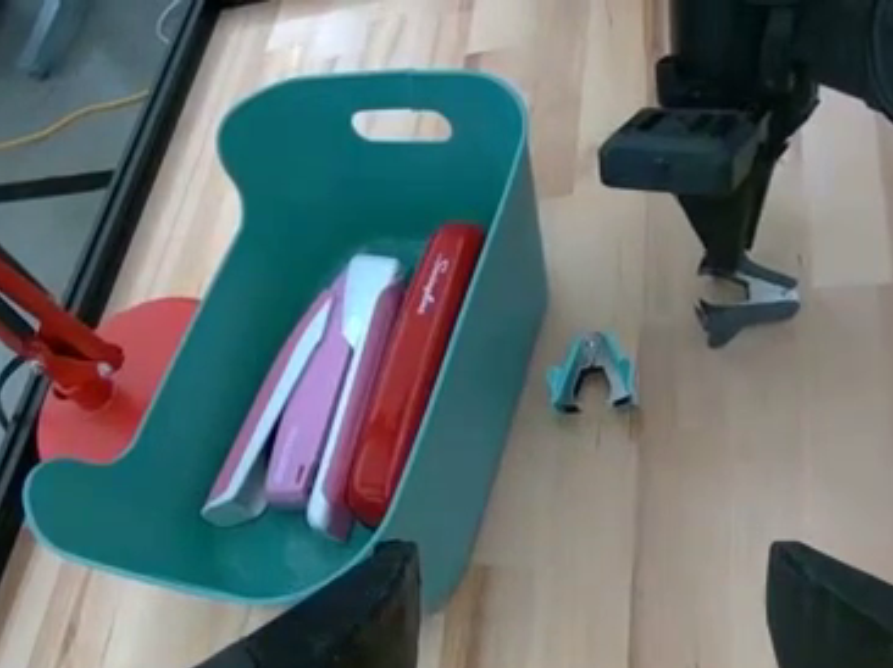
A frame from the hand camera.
Query: Along the direction of approach, how far does the light teal staple remover at (594,376) lie ahead of the tips? Measure in centimeters.
Result: 32.5
Query: From the jaws, how far left or right is the pink-and-white stapler at (315,391)? Measure in centimeters. Positive means right.
Result: -12.8
Query: Fingertips: closer than 44 centimetres to the red stapler at (411,366)?
Result: Yes.
Query: please estimate depth for the pink-and-white stapler at (315,391)
Measure in centimeters.
Result: 43.3
